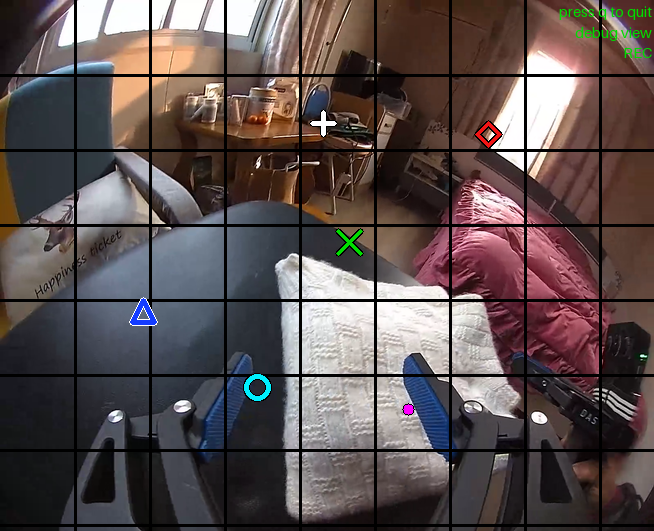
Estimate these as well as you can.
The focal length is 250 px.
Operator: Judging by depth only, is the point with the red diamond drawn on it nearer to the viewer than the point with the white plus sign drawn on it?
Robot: No
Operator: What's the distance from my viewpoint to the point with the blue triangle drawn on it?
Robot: About 9.2 in
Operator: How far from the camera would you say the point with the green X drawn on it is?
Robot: About 17.5 in
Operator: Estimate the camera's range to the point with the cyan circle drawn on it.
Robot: About 8.8 in
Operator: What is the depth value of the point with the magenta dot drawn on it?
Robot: About 6.1 in
